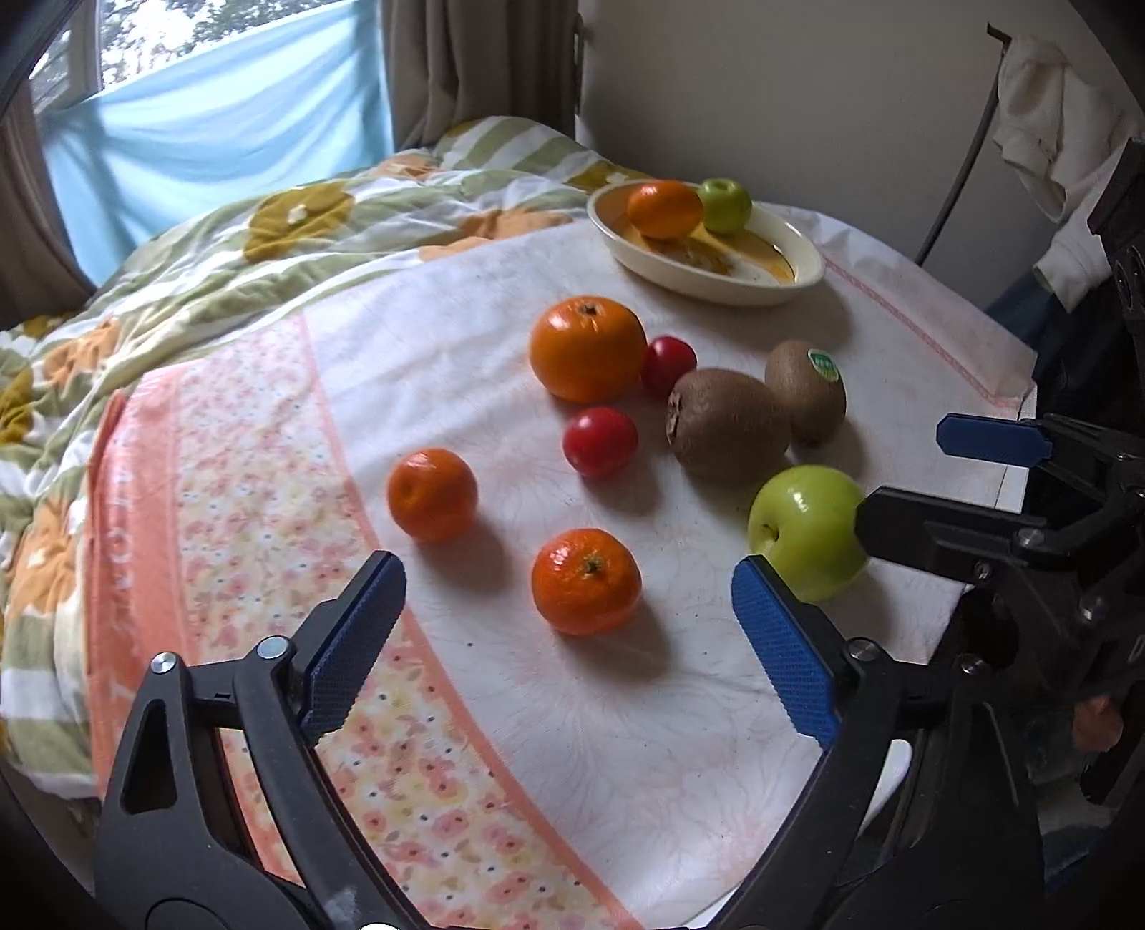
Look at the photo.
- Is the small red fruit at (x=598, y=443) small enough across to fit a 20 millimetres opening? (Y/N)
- N
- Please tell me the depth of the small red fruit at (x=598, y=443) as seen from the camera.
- Approximately 181 millimetres
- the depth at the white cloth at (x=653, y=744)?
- Approximately 126 millimetres
